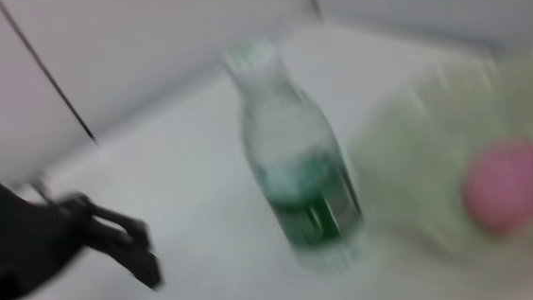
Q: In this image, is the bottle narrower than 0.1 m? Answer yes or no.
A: yes
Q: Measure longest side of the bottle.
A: 0.146 m
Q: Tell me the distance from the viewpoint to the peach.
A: 0.344 m
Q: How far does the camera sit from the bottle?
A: 0.352 m
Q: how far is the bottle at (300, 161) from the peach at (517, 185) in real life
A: 0.130 m
